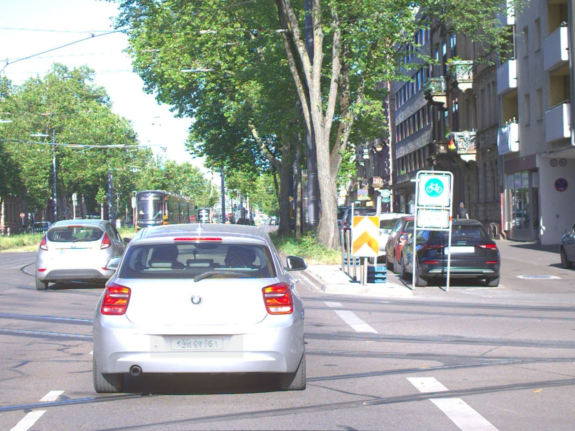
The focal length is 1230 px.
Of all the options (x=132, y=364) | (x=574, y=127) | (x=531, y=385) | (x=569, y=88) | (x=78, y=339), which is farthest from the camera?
(x=569, y=88)

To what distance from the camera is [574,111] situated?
44.7 metres

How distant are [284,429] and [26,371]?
4.17 meters

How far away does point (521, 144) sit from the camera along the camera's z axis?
5395 cm

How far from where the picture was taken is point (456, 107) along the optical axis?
3034 inches

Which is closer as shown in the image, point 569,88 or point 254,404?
point 254,404

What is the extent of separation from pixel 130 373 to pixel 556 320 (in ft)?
29.9

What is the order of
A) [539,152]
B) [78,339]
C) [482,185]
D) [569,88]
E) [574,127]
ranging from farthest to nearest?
[482,185] > [539,152] > [569,88] > [574,127] > [78,339]

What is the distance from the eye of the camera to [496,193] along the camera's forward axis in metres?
63.9

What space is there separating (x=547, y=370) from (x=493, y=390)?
150 centimetres

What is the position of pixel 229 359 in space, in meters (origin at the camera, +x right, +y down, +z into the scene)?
(-0.44, 1.08, 9.28)

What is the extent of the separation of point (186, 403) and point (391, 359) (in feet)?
11.1

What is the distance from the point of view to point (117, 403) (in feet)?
32.3

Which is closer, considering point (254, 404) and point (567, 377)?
point (254, 404)

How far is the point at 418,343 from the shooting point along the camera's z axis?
14.4 meters

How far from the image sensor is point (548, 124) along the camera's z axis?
50.3 meters

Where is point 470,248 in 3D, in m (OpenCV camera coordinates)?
(3.78, 0.67, 25.50)

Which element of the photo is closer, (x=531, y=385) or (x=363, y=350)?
(x=531, y=385)

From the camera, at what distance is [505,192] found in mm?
61102

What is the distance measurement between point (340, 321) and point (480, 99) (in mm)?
51626

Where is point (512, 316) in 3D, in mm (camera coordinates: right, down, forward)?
(3267, 1453, 17927)

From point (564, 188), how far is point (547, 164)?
1162 millimetres

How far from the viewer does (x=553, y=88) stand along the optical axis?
5004 cm
